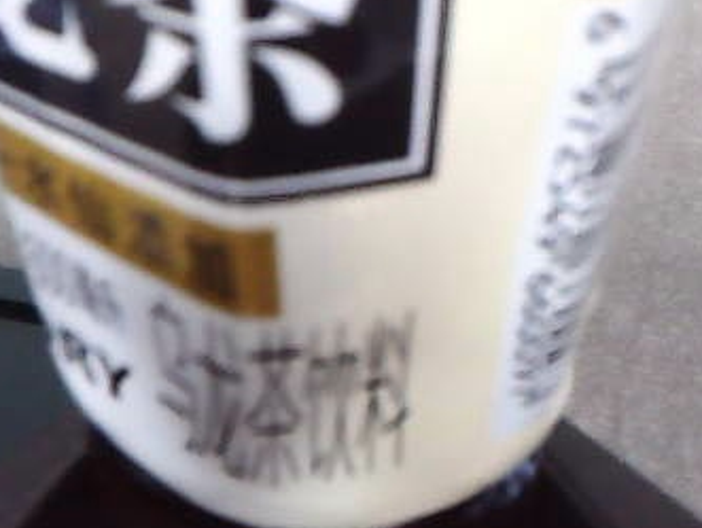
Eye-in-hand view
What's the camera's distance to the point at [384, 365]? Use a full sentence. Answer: From the lens, the point at [384, 365] is about 6.9 centimetres away.
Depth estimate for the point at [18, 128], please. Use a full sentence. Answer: Judging by eye, the point at [18, 128] is 6.6 centimetres from the camera.
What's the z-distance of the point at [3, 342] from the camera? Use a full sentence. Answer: The picture puts the point at [3, 342] at a depth of 21.5 centimetres.
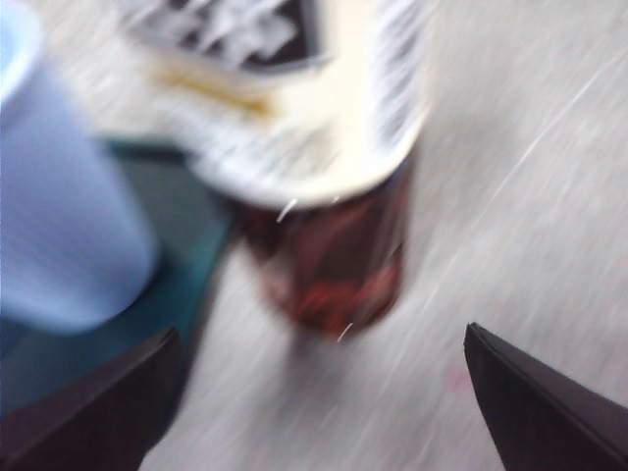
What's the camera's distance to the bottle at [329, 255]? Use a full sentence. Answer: From the lens, the bottle at [329, 255] is about 12.6 centimetres away.
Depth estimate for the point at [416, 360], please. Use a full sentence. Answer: Judging by eye, the point at [416, 360] is 17.6 centimetres from the camera.
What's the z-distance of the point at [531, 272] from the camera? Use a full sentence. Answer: The picture puts the point at [531, 272] at a depth of 19.2 centimetres.
